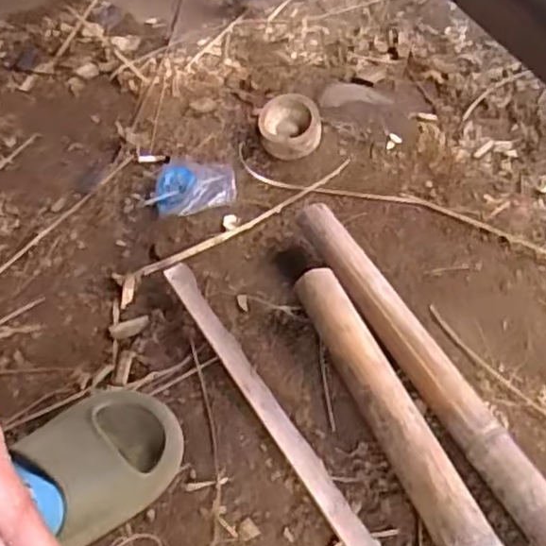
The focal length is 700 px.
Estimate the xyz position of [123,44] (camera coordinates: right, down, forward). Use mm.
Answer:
(-212, -326, 972)

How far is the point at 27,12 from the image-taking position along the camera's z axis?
1.016m

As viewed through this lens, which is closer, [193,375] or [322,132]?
[193,375]

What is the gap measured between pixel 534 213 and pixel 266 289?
0.326 meters

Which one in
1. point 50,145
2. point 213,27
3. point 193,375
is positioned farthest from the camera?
point 213,27

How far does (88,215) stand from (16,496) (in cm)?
50.7

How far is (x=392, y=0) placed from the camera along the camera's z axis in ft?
3.405

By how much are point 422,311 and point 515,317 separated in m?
0.097

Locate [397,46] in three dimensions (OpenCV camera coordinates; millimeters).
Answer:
(179, -326, 965)

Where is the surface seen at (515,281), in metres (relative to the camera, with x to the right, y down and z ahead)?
(0.260, 0.007, 0.742)

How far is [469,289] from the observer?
2.433 feet

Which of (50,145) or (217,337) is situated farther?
(50,145)

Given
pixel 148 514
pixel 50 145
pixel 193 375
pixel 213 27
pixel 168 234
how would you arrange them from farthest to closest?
1. pixel 213 27
2. pixel 50 145
3. pixel 168 234
4. pixel 193 375
5. pixel 148 514

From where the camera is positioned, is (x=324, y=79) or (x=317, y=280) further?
(x=324, y=79)

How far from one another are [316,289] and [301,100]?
28.2cm

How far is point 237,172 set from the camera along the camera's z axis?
83.6 cm

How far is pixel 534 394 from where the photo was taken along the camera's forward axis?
2.217ft

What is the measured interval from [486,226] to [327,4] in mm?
481

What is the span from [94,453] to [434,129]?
0.555 metres

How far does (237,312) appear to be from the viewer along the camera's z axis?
28.99 inches

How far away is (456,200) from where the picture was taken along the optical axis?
0.811 meters

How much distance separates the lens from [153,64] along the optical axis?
94.4 cm

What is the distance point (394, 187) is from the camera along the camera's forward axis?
0.827 m
